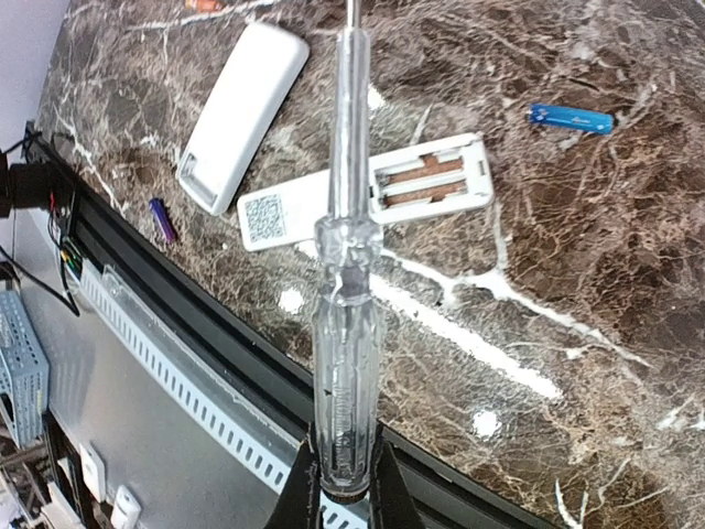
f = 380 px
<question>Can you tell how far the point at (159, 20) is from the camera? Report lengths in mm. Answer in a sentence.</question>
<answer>Along the camera's viewing axis, the point at (159, 20) is 279 millimeters out.</answer>
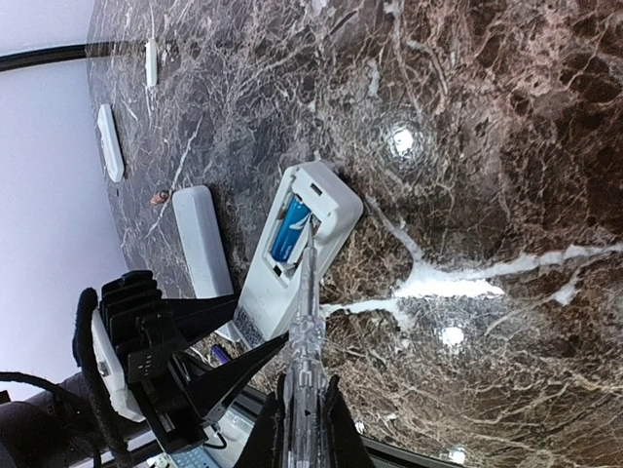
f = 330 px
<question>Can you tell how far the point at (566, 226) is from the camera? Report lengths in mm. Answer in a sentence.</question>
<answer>Along the camera's viewing axis, the point at (566, 226) is 84 millimeters out.</answer>
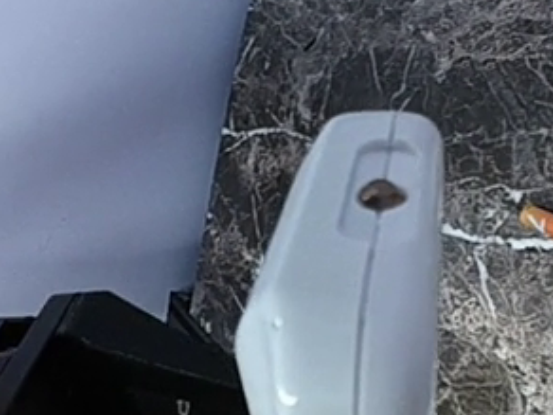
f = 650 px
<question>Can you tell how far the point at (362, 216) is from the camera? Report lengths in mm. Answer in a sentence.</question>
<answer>Along the camera's viewing axis, the point at (362, 216) is 62 millimeters out.</answer>
